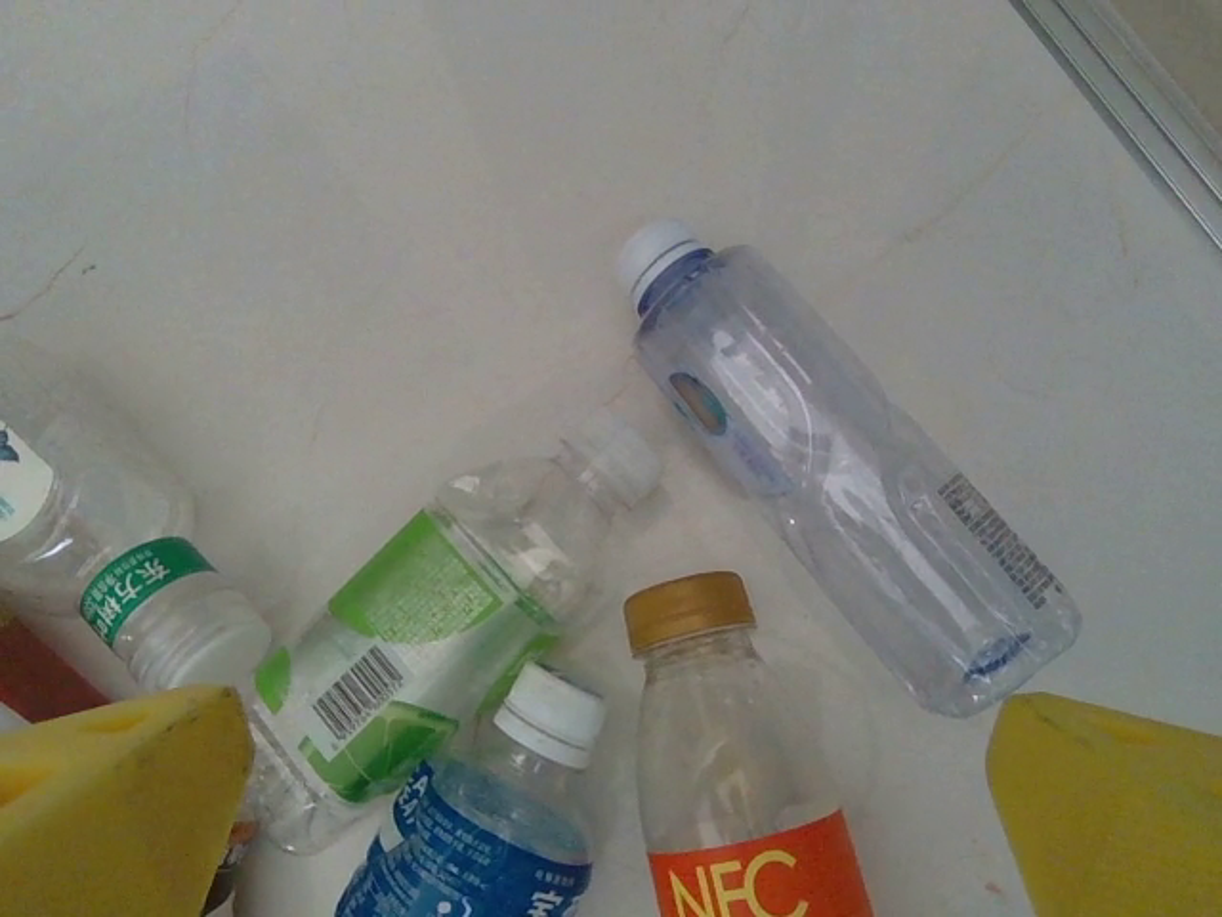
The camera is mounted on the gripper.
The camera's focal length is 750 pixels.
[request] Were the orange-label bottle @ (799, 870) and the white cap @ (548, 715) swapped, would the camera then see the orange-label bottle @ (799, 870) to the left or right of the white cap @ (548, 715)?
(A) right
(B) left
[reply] (B) left
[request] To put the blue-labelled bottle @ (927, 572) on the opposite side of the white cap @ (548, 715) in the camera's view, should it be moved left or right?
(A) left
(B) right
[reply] (A) left
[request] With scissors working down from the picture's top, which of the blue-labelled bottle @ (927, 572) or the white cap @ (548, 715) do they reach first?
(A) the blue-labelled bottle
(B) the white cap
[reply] (A) the blue-labelled bottle
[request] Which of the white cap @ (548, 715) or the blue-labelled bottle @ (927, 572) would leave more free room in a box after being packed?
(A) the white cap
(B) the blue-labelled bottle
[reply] (A) the white cap
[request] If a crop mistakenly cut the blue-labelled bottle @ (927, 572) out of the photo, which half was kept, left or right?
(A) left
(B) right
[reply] (A) left
